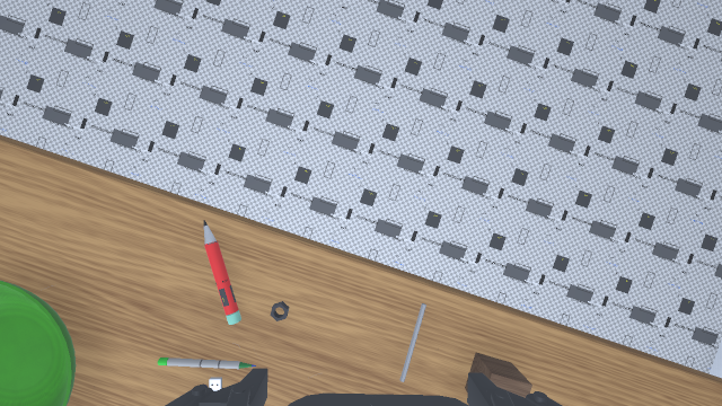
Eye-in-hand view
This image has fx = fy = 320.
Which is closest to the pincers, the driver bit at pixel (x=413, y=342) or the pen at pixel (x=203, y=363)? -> The driver bit
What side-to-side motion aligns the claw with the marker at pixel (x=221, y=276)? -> Left by 5.4 in
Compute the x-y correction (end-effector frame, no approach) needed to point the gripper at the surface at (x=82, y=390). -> Left by 11.3 in, down by 4.4 in
